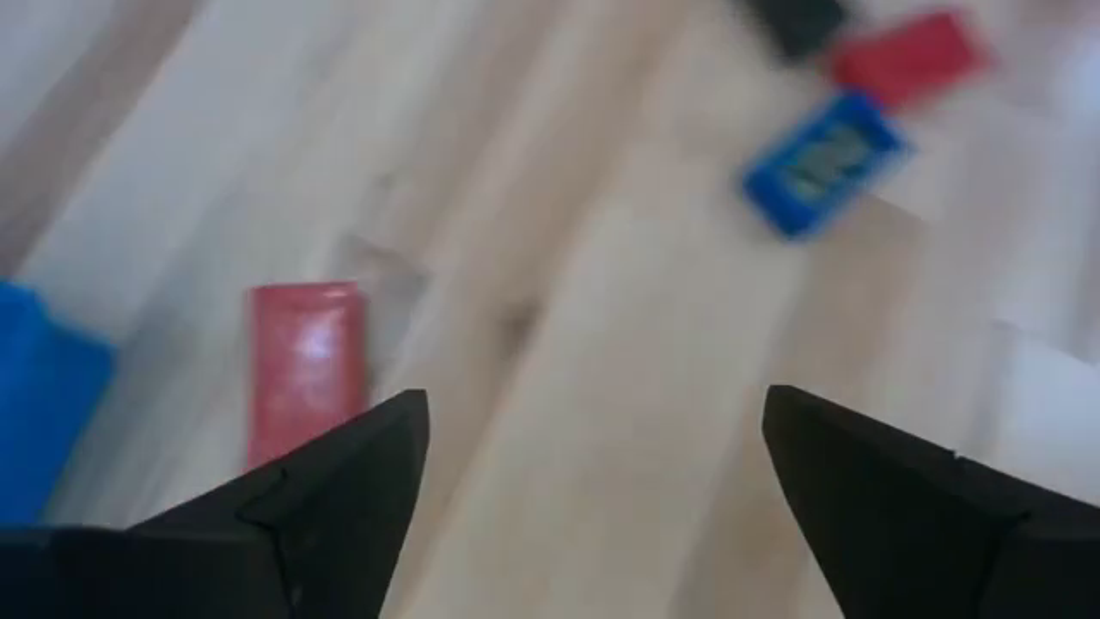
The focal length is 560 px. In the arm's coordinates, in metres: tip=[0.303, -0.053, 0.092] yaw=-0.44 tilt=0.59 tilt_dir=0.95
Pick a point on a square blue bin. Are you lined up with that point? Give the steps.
Square blue bin: at (55, 361)
Spot straight below the gripper: (549, 428)
Offset right in the picture ~ -0.153 m
Offset up in the picture ~ 0.017 m
Picture right, in the arm's axes = (cos(yaw), sin(yaw)) = (cos(-0.44), sin(-0.44)) = (0.905, -0.426)
Picture up, in the arm's axes = (-sin(yaw), cos(yaw)) = (0.426, 0.905)
Move = offset right * picture right + offset up * picture up = -0.153 * (0.905, -0.426) + 0.017 * (0.426, 0.905) = (-0.131, 0.081) m
New position = tip + move = (0.303, -0.053) + (-0.131, 0.081) = (0.172, 0.028) m
Distance to move = sqrt((-0.131)**2 + 0.081**2) = 0.154 m
Lined up (within 0.02 m)? 0.154 >= 0.02, so no
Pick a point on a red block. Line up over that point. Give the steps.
Red block: at (306, 315)
Spot straight below the gripper: (549, 428)
Offset right in the picture ~ -0.087 m
Offset up in the picture ~ 0.037 m
Picture right, in the arm's axes = (cos(yaw), sin(yaw)) = (cos(-0.44), sin(-0.44)) = (0.905, -0.426)
Picture up, in the arm's axes = (-sin(yaw), cos(yaw)) = (0.426, 0.905)
Move = offset right * picture right + offset up * picture up = -0.087 * (0.905, -0.426) + 0.037 * (0.426, 0.905) = (-0.063, 0.071) m
New position = tip + move = (0.303, -0.053) + (-0.063, 0.071) = (0.240, 0.018) m
Distance to move = sqrt((-0.063)**2 + 0.071**2) = 0.095 m
Lined up already (within 0.02 m)? 0.095 >= 0.02, so no
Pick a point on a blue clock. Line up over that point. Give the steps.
Blue clock: at (812, 172)
Spot straight below the gripper: (549, 428)
Offset right in the picture ~ 0.107 m
Offset up in the picture ~ 0.103 m
Picture right, in the arm's axes = (cos(yaw), sin(yaw)) = (cos(-0.44), sin(-0.44)) = (0.905, -0.426)
Picture up, in the arm's axes = (-sin(yaw), cos(yaw)) = (0.426, 0.905)
Move = offset right * picture right + offset up * picture up = 0.107 * (0.905, -0.426) + 0.103 * (0.426, 0.905) = (0.141, 0.048) m
New position = tip + move = (0.303, -0.053) + (0.141, 0.048) = (0.444, -0.005) m
Distance to move = sqrt(0.141**2 + 0.048**2) = 0.149 m
Lined up already (within 0.02 m)? 0.149 >= 0.02, so no
